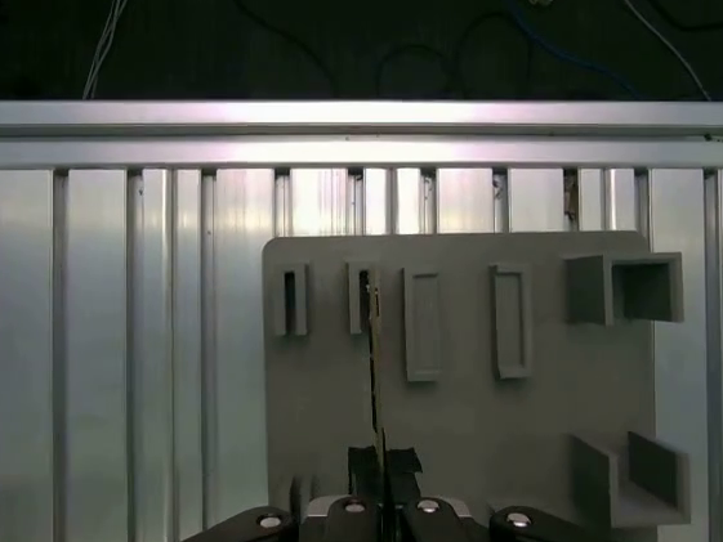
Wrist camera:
> camera distance: the spot at x=483, y=252 less than the spot at x=173, y=57?
Yep.
> What's the z-distance of the spot at x=36, y=169 from the camera? [centimetres] Digits only.
27.1
> is the spot at x=279, y=377 closer than 20 cm to the camera
Nope.
> I want to know how far the spot at x=647, y=170 is from the spot at x=279, y=377. [centimetres] Digits only.
23.4
> What's the depth of the spot at x=179, y=187 in this frame? [centimetres] Digits only.
27.5
